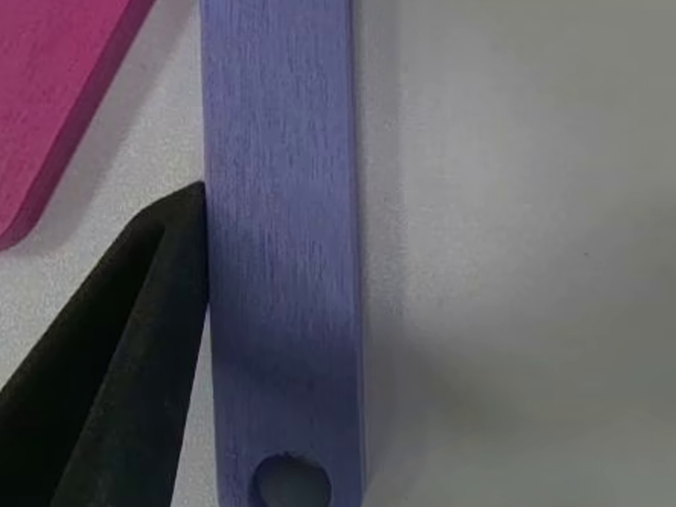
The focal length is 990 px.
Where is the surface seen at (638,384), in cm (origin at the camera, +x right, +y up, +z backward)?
(3.5, -1.5, -11.1)

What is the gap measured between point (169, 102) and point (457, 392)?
48mm

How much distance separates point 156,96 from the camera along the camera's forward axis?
12.0 centimetres

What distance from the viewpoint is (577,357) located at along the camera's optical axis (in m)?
0.11

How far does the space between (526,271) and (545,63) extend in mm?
24

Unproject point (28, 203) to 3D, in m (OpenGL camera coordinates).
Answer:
(-0.035, 0.006, -0.120)

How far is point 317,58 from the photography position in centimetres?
11.3

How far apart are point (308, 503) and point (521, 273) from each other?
0.121ft

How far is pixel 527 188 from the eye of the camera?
0.369 ft

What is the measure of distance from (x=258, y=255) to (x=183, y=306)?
0.042ft

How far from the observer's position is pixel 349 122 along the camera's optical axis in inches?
4.43

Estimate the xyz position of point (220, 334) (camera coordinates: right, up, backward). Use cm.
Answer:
(-1.3, -0.9, -11.6)

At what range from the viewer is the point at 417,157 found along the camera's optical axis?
0.377 ft

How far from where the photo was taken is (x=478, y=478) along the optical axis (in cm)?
11.4

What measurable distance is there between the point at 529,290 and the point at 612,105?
23 millimetres

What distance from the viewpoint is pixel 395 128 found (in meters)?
0.12

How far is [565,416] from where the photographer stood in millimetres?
112
